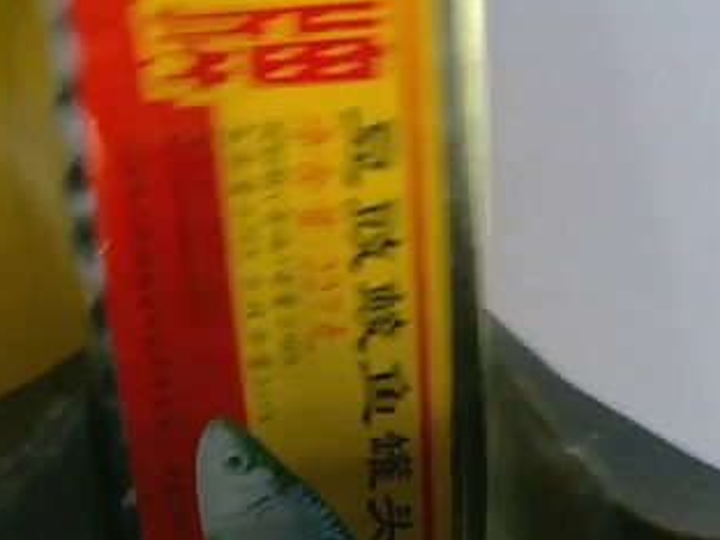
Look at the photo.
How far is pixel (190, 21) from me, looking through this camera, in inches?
Roughly 3.6 inches.
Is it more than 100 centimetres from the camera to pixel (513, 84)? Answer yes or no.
no
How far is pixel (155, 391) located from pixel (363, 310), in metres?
Estimated: 0.025 metres.
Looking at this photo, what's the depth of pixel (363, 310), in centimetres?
It's about 10.4 centimetres away.
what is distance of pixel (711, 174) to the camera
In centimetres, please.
Somewhere near 50.9 centimetres.
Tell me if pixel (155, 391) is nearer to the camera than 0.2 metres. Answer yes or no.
yes
